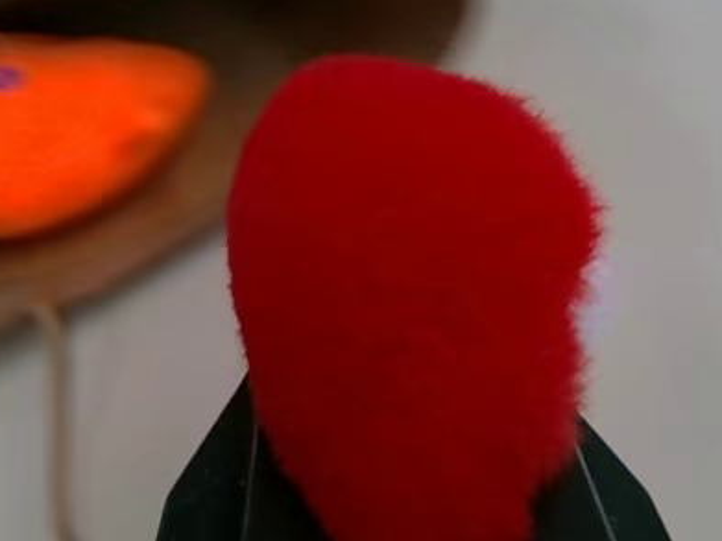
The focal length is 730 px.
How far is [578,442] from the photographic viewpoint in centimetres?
7.1

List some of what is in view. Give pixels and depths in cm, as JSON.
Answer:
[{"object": "red toy", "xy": [410, 314], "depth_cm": 6.0}]

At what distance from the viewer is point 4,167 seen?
0.588 ft

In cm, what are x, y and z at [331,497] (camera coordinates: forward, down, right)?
(6.2, 1.9, -0.3)

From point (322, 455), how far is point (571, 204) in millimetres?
30

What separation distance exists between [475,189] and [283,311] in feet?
0.065

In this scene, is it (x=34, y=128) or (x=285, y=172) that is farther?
(x=34, y=128)

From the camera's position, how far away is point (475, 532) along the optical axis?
59 millimetres

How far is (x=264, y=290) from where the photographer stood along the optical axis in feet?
0.219

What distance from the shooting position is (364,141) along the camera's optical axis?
67 millimetres

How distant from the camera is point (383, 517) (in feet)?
0.195

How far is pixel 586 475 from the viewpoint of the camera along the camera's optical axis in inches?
2.67

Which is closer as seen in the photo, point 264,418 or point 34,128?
point 264,418

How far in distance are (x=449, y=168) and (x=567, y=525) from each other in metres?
0.032

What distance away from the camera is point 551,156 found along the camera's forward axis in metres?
0.065

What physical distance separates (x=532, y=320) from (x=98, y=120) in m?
0.160

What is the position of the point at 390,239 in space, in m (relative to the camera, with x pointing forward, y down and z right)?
(0.061, -0.003, 0.002)
